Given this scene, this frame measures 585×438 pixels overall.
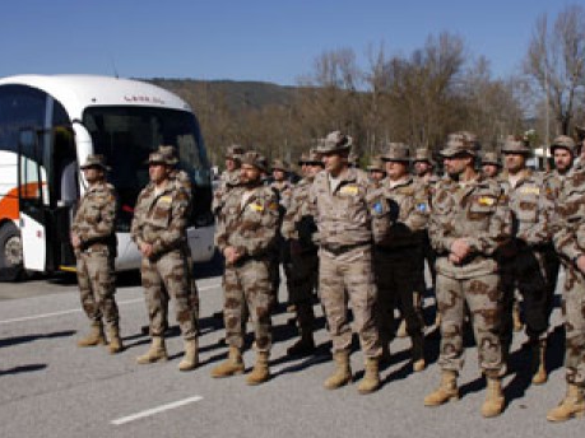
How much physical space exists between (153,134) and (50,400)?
6932 mm

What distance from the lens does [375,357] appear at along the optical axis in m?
5.94

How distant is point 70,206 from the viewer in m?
10.7

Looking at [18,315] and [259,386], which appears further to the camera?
[18,315]

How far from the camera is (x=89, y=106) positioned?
11463mm

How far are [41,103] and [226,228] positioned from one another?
6686 mm

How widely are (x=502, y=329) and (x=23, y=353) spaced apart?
15.0 feet

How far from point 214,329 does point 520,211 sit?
361 centimetres

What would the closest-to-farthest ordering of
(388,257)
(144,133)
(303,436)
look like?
(303,436), (388,257), (144,133)

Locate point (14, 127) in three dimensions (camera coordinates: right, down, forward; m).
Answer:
(-4.72, -1.55, 12.42)

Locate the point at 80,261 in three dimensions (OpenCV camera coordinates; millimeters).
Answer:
(-2163, 438, 7543)

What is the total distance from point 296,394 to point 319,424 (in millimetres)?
782

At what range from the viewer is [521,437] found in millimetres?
4916

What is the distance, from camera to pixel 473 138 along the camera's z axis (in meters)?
5.76

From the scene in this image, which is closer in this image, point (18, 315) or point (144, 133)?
point (18, 315)

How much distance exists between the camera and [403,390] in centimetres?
602

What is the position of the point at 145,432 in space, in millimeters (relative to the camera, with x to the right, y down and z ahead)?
(-988, 1439, 5017)

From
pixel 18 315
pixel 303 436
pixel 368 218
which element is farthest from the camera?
pixel 18 315

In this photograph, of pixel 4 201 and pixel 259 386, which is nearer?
pixel 259 386

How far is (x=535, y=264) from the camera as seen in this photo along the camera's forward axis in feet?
21.7

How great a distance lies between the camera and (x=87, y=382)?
20.7 ft

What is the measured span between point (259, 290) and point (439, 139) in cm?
4172

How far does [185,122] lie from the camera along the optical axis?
1271 centimetres
